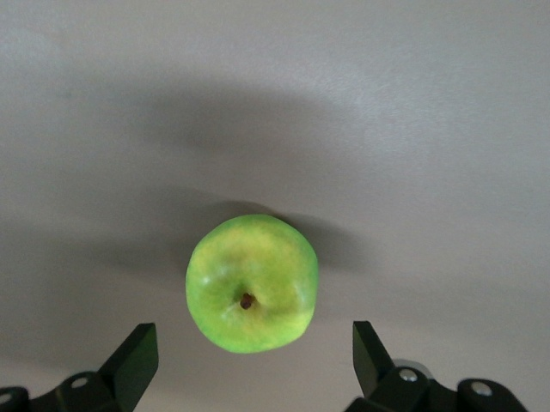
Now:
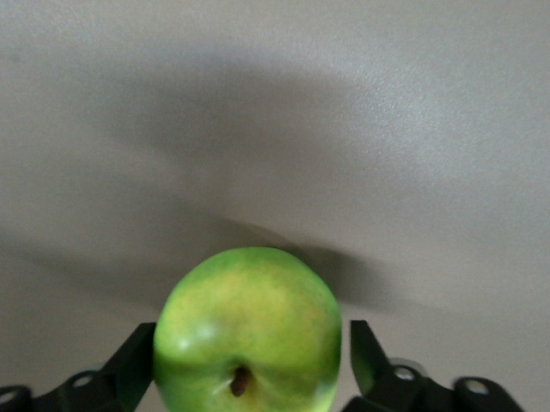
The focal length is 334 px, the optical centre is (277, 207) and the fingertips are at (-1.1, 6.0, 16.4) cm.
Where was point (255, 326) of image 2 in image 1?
[251, 258]
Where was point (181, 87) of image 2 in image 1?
[189, 105]
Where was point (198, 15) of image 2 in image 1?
[197, 53]
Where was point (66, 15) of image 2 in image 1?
[103, 61]
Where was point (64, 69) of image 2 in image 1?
[104, 99]
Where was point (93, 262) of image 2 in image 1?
[130, 241]
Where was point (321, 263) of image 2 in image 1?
[310, 233]
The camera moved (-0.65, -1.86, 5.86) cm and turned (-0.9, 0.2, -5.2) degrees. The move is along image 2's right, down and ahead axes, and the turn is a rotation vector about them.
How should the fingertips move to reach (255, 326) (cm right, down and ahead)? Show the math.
Match in image 1: (251, 258)
Lens distortion: small
Without the rotation = (251, 258) rotated by (0.9, -0.2, 5.2) degrees = (246, 250)
Disparity in y = 250 - 326 = -76 px
Pixels from centre = 250 - 207 = 43 px
Depth = (focal length * move down - pixels from centre * move ahead) / disparity = (334 * (-1.86) - 43 * 5.86) / (-76) = (-621.24 - 251.98) / (-76) = -873.22 / (-76) = 11.5 cm
Right of the camera = (x - centre x) * depth / focal length = (255 - 277) * 11.5 / 334 = -0.8 cm
Down from the camera = (y - centre y) * depth / focal length = (326 - 207) * 11.5 / 334 = 4.1 cm
Offset = (right, down, depth) - fingertips = (-0.8, 4.1, 11.5) - (-1.1, 6.0, 16.4) = (0.3, -1.9, -4.9) cm
Between the fingers? no
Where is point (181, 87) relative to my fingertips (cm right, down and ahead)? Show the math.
Match in image 1: (189, 105)
Lens distortion: small
Without the rotation = (189, 105) rotated by (0.9, -0.2, 5.2) degrees = (197, 91)
Disparity in x = 197 - 181 = 16 px
Pixels from centre = 197 - 277 = -80 px
Depth = (focal length * move right - pixels from centre * move ahead) / disparity = (334 * (-0.65) - (-80) * 5.86) / 16 = (-217.1 - (-468.8)) / 16 = 251.7 / 16 = 15.7 cm
Right of the camera = (x - centre x) * depth / focal length = (181 - 277) * 15.7 / 334 = -4.5 cm
Down from the camera = (y - centre y) * depth / focal length = (87 - 207) * 15.7 / 334 = -5.6 cm
Offset = (right, down, depth) - fingertips = (-4.5, -5.6, 15.7) - (-1.1, 6.0, 16.4) = (-3.4, -11.6, -0.7) cm
Between the fingers? no
